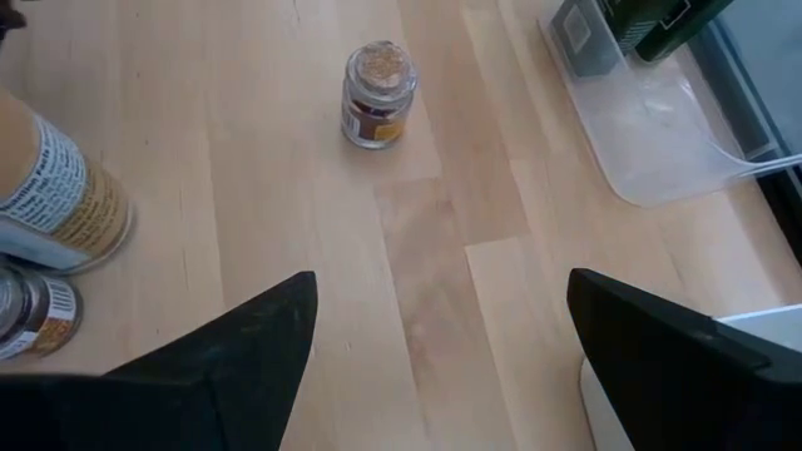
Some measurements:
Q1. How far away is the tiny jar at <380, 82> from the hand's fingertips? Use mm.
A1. 139 mm.

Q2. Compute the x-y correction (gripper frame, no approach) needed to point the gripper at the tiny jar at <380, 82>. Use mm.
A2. Left 21 mm; up 51 mm.

